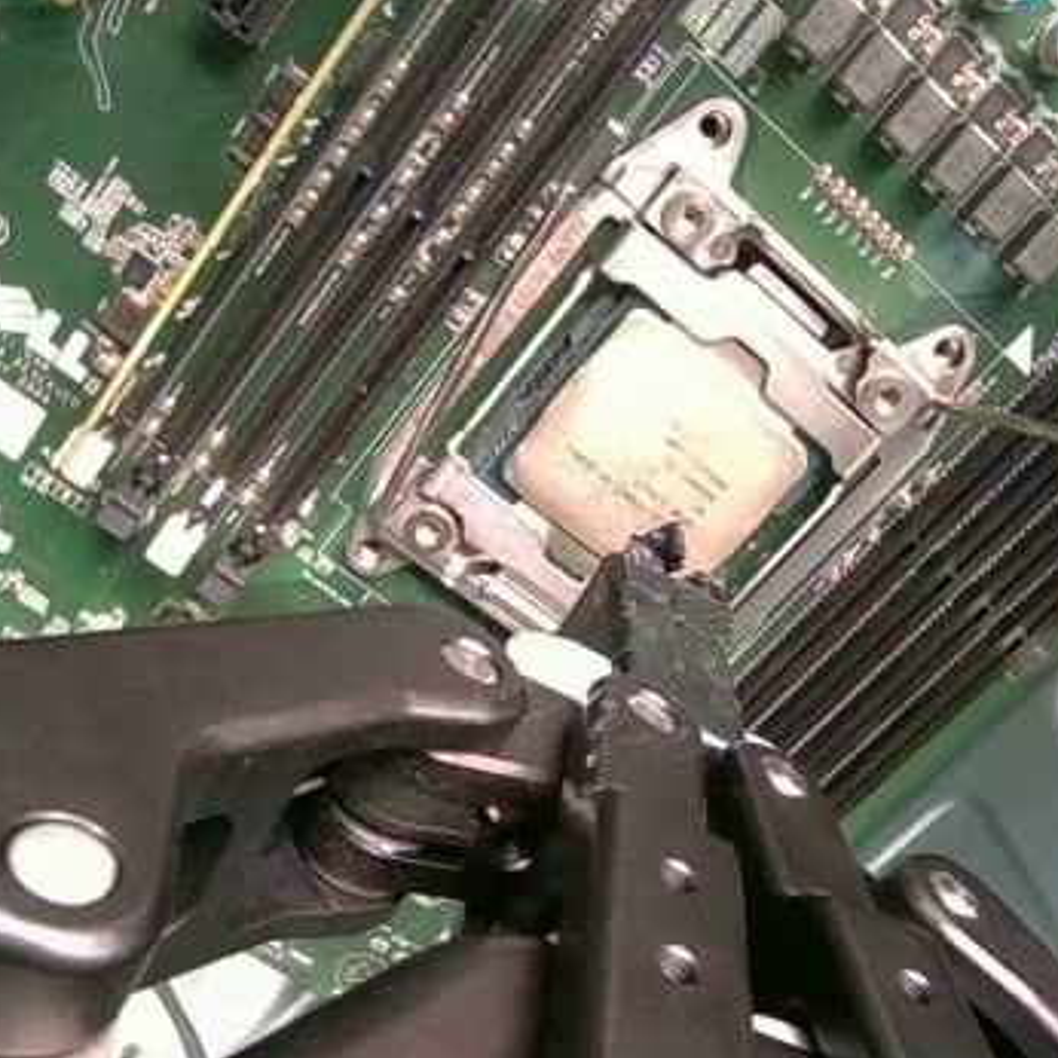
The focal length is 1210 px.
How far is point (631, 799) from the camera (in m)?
0.10
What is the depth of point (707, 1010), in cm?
8.0
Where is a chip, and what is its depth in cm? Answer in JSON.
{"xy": [662, 432], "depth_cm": 20.8}
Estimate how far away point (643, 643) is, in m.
0.16
